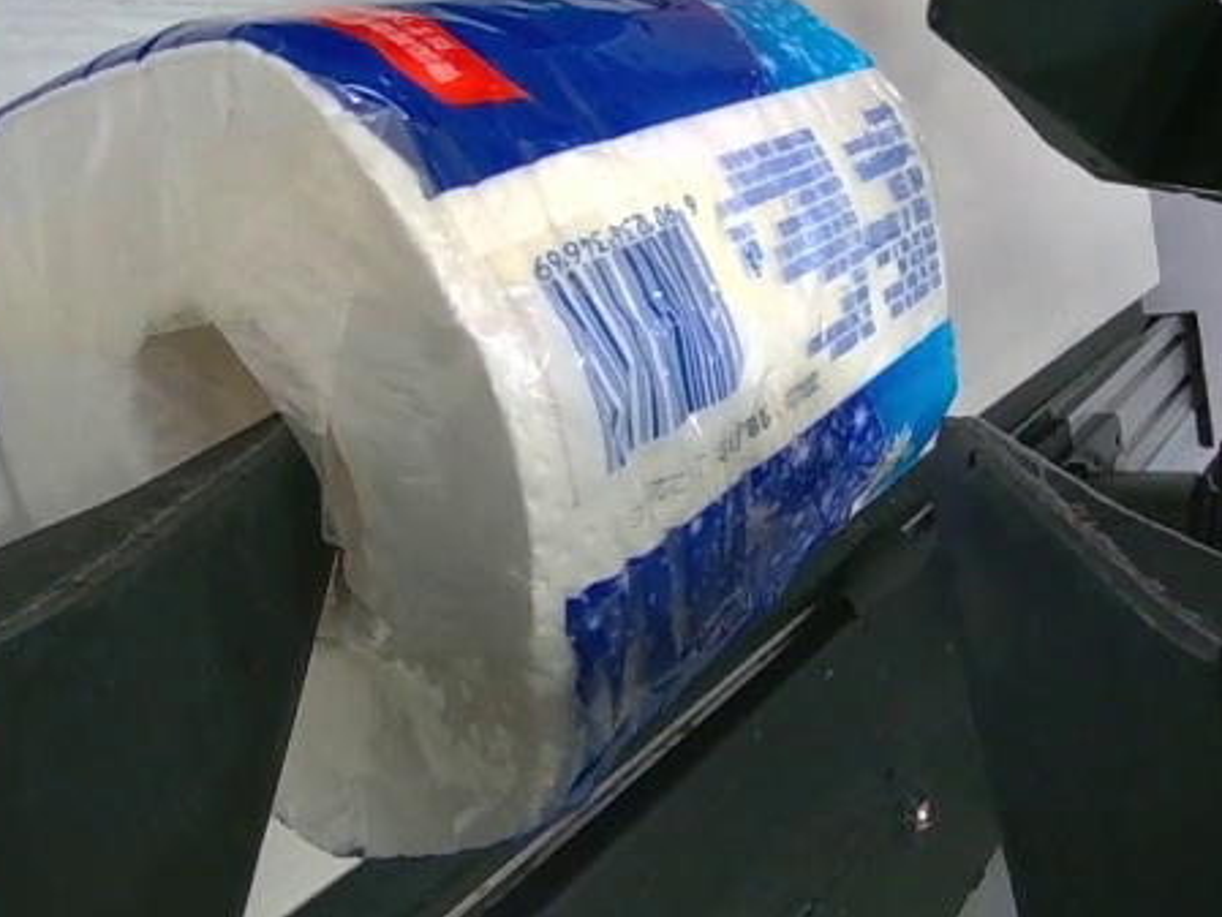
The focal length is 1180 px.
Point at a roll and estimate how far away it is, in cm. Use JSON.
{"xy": [515, 227], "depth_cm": 11.8}
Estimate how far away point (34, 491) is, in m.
0.16
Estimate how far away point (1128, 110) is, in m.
0.28
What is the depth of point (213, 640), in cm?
10.9
